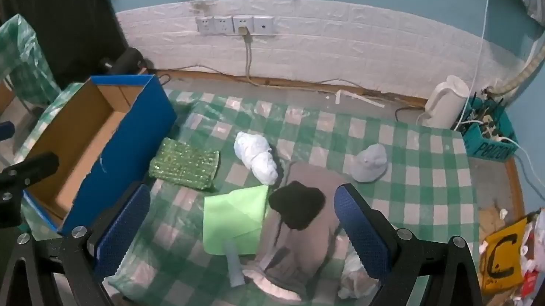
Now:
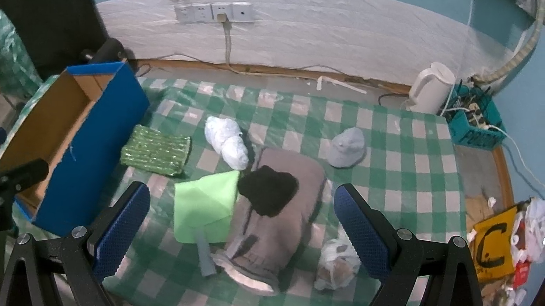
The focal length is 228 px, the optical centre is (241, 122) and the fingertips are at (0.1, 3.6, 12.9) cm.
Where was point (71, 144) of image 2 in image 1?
[101, 156]
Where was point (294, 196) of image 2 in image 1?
[321, 210]
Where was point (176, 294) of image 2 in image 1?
[204, 304]
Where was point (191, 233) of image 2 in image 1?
[220, 245]
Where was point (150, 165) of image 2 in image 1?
[180, 178]
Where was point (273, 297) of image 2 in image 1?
out of view
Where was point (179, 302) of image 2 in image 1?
out of view
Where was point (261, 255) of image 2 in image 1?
[292, 266]
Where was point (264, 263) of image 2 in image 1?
[294, 274]
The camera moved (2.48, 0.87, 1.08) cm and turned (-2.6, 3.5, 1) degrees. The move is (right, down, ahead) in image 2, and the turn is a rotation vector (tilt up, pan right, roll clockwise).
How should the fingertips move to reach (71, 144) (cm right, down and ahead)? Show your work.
Same point in image 1: (101, 156)
Lens distortion: too large to triangulate
Estimated depth ≈ 25.1 cm
Right of the camera ≈ -23.5 cm
Down from the camera ≈ 3.2 cm
From the fingertips = (right, down, depth) − fingertips = (-23.5, 3.2, 25.1) − (0.1, 3.6, 12.9) = (-23.6, -0.4, 12.2) cm
Is that point where the fingertips would close? no
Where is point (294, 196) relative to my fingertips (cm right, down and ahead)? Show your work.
Same point in image 1: (321, 210)
Lens distortion: too large to triangulate
Estimated depth ≈ 27.4 cm
Right of the camera ≈ 6.8 cm
Down from the camera ≈ 9.5 cm
From the fingertips = (right, down, depth) − fingertips = (6.8, 9.5, 27.4) − (0.1, 3.6, 12.9) = (6.7, 5.9, 14.5) cm
Is that point where the fingertips would close? no
